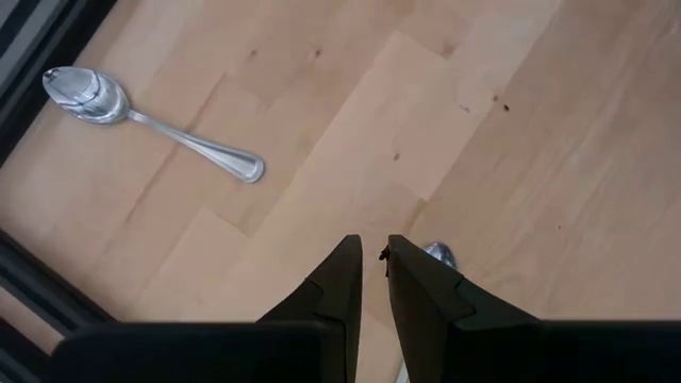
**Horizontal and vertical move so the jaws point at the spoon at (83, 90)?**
Correction is 205mm left and 41mm up.

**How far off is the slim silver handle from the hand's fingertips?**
190mm.

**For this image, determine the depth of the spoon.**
Somewhere near 255mm.

